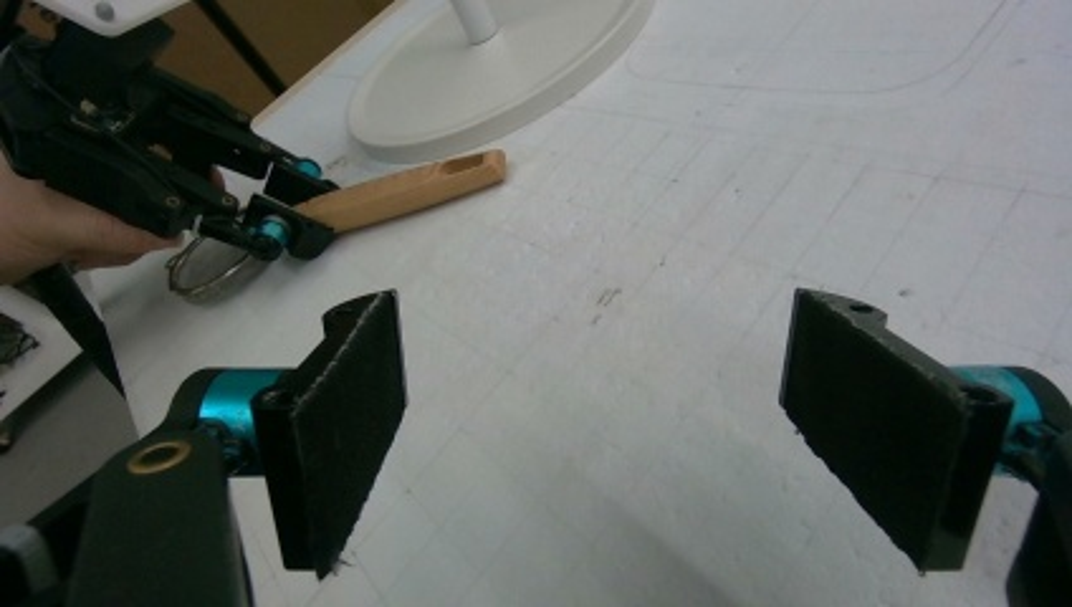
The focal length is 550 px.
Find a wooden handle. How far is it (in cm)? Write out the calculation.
Pixel: (410, 190)
Edges: (398, 172), (409, 211)
Apparent size = √((409 − 398)² + (211 − 172)²) = 41 px
Real size ≈ 2.0 cm
Distance = focal length × real size / apparent size = 550 × 2.0 / 41 = 26.8 cm
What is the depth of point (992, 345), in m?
0.126
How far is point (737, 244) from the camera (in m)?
0.175
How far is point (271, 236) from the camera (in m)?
0.262
